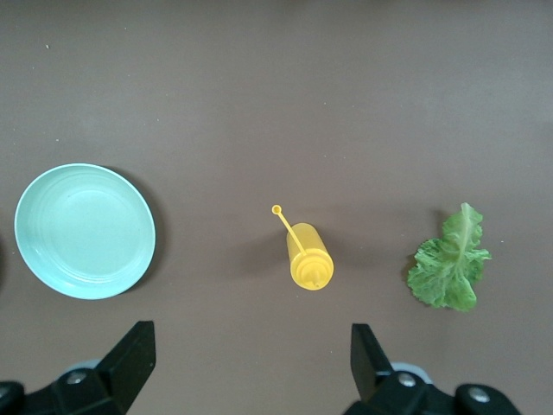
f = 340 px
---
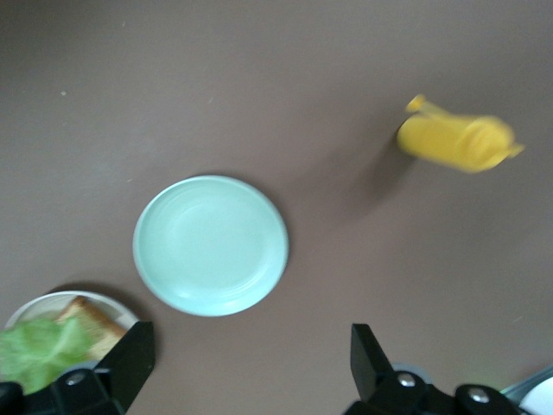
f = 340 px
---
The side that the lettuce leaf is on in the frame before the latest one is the right.
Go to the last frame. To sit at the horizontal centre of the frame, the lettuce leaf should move right.
